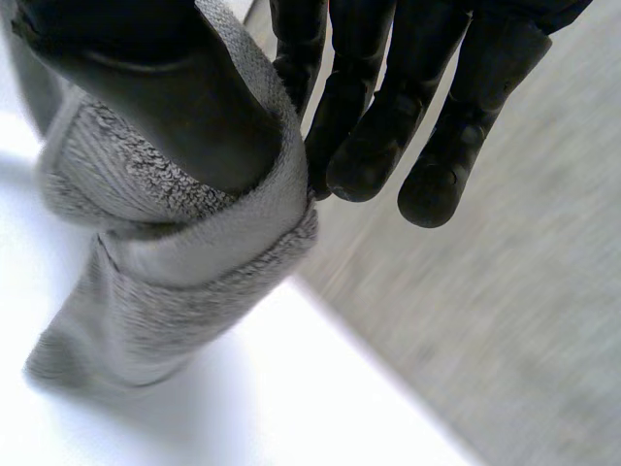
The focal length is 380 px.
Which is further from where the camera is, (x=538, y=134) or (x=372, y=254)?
(x=372, y=254)

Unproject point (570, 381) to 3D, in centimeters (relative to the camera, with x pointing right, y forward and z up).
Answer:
(34.3, 49.3, -19.7)

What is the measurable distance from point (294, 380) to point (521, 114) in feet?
1.615

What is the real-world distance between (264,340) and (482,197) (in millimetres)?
384

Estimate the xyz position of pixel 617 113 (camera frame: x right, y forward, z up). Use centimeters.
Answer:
(40.2, 49.0, 15.1)

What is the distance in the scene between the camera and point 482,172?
1.907ft

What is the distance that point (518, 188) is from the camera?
54.9cm

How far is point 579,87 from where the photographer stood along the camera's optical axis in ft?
1.696

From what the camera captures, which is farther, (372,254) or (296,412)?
(372,254)

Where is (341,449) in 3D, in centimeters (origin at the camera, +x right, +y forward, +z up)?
(3.7, 41.6, -24.0)

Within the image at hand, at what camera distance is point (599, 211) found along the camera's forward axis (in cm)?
49.2

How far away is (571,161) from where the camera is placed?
0.515 metres

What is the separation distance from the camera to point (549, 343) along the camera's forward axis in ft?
1.672

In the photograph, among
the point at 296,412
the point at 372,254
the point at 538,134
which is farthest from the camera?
the point at 372,254

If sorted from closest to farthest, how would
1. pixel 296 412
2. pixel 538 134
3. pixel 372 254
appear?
pixel 296 412 < pixel 538 134 < pixel 372 254

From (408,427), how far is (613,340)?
28.1 cm

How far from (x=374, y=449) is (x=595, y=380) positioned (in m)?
0.295

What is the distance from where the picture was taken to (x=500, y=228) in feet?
1.834

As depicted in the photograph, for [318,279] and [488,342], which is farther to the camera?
[318,279]

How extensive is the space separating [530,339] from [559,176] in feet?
0.748

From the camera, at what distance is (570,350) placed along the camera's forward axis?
0.496 metres

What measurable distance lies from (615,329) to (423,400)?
10.93 inches

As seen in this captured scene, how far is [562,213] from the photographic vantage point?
51.5 centimetres
